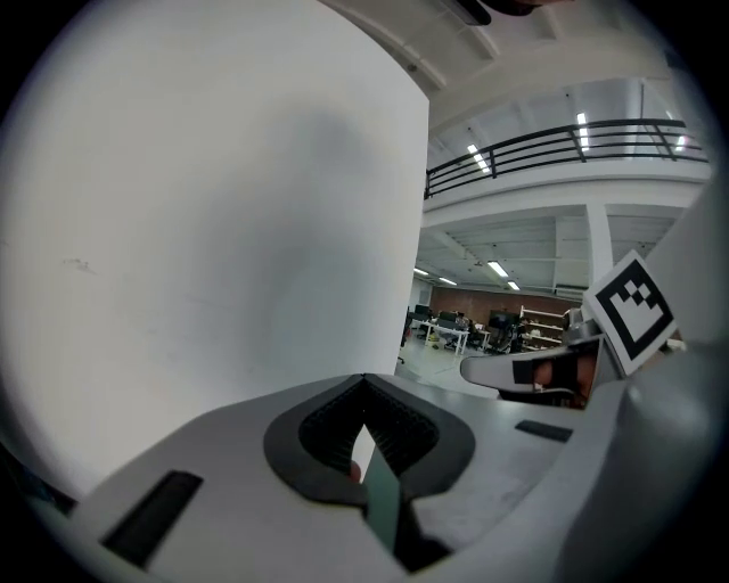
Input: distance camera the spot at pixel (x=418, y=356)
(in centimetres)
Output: about 427.8 centimetres
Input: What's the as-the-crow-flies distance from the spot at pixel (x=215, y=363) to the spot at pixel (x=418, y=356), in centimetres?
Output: about 466.7 centimetres
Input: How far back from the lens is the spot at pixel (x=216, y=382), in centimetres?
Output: about 24.6 centimetres
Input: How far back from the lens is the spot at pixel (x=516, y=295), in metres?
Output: about 5.153 metres
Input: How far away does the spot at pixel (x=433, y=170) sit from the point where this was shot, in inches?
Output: about 107.7 inches
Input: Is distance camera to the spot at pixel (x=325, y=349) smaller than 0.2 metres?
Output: no
